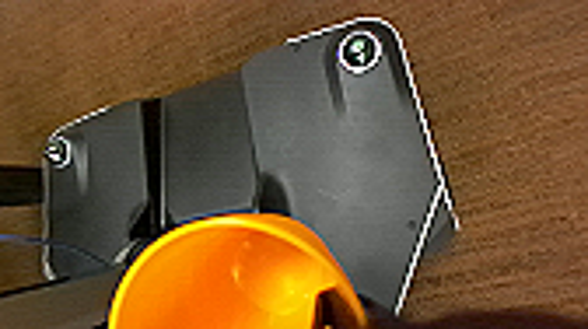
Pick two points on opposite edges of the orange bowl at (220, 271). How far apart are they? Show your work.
Actual span: about 8.3 cm
Opposite edges: (127, 271), (341, 271)
Span in the image = 341 - 127 = 214 px
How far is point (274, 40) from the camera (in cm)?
63.7
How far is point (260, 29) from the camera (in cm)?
67.8
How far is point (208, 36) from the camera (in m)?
0.744
